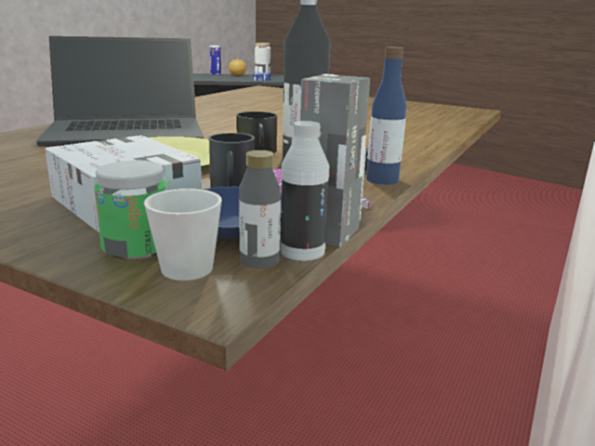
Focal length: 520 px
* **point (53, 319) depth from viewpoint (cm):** 187
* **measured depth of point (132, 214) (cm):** 60
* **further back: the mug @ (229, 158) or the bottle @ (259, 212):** mug
